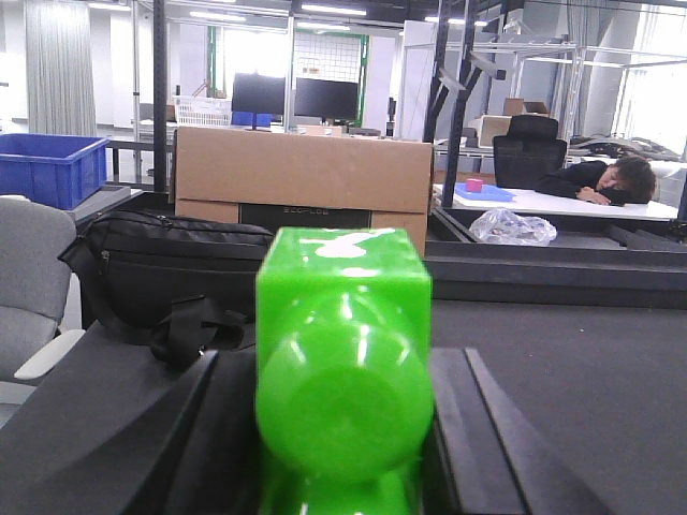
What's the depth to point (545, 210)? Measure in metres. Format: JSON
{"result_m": 2.17}
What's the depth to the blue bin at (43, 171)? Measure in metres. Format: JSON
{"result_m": 1.46}
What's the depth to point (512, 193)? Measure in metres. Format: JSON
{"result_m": 2.42}
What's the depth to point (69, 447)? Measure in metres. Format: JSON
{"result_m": 0.54}
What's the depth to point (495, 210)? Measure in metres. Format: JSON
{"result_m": 1.84}
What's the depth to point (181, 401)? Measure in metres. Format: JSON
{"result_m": 0.09}
